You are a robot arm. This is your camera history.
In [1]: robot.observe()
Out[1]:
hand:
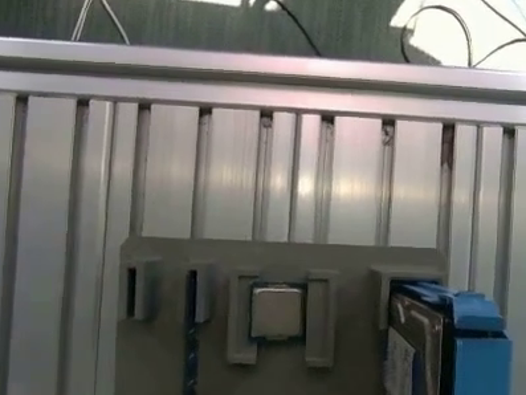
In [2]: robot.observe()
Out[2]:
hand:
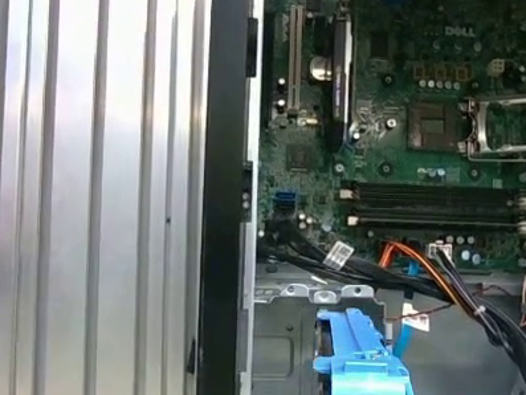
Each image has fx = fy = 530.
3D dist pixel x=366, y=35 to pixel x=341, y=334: 33.2 cm
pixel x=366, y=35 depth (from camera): 44.0 cm
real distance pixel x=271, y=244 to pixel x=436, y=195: 14.2 cm
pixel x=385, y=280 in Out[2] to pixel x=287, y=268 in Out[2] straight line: 8.7 cm
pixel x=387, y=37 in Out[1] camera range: 120.5 cm
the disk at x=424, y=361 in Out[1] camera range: 19.4 cm
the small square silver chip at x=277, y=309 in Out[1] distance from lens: 31.9 cm
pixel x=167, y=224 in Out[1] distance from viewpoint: 35.0 cm
